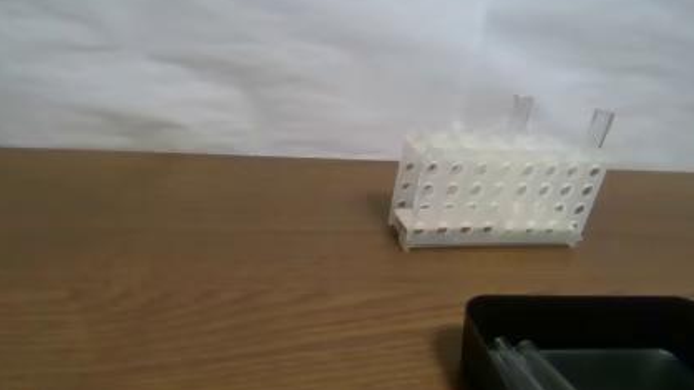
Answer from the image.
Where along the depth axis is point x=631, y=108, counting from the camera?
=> About 699 mm
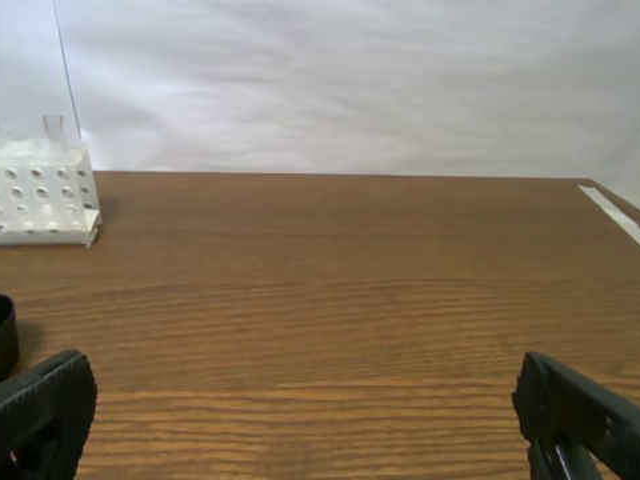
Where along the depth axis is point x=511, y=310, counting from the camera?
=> About 411 mm
